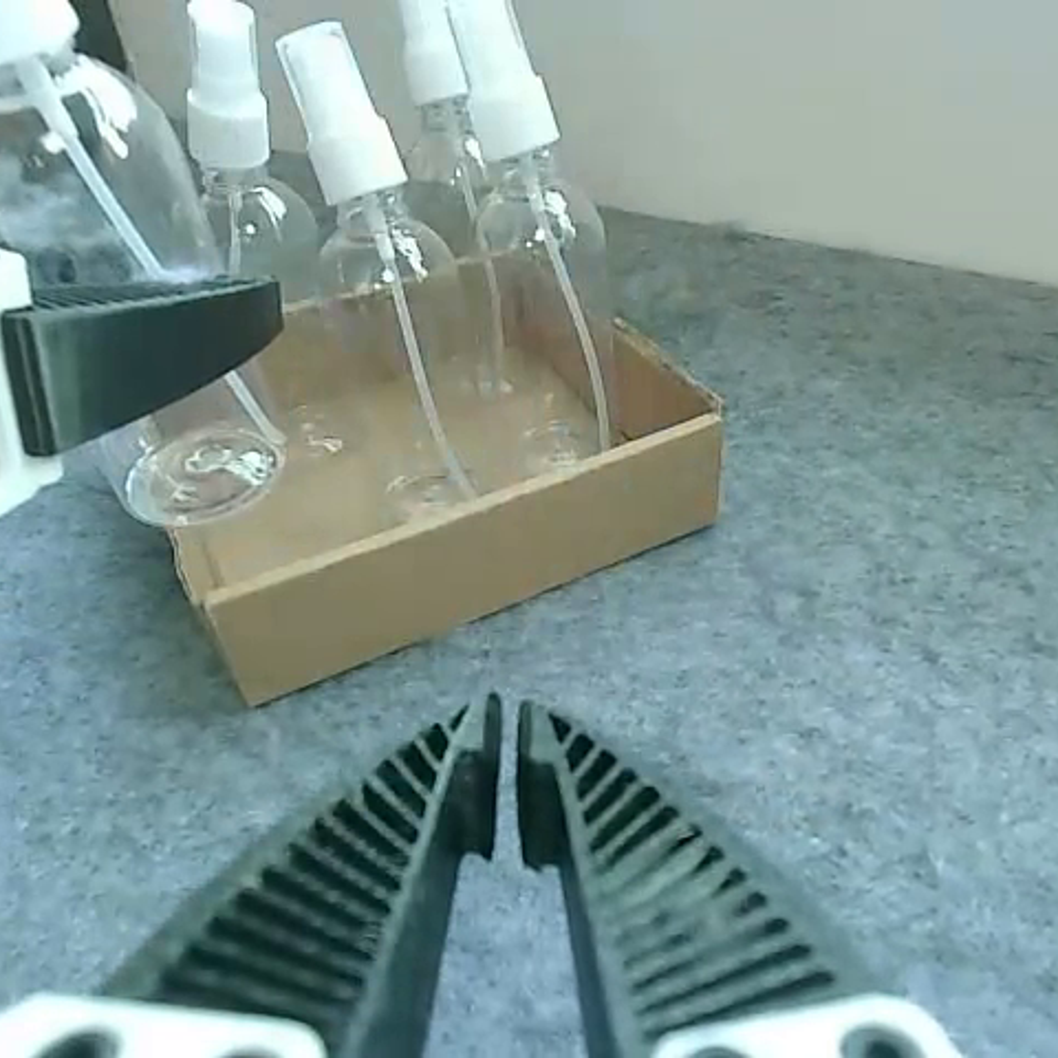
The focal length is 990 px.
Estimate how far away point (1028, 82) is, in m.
0.381
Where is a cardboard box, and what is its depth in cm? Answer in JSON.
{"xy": [305, 585], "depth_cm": 25.2}
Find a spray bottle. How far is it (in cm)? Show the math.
Location: (541, 230)
Edge pixels: (480, 239), (598, 214)
Size in pixels = sqrt((598 - 480)**2 + (239 - 214)**2) = 121 px
True size ~ 3.5 cm
Depth = focal length * true size / size in pixels = 990 * 3.5 / 121 = 28.6 cm
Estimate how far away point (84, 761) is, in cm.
26.0
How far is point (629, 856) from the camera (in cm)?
9.8
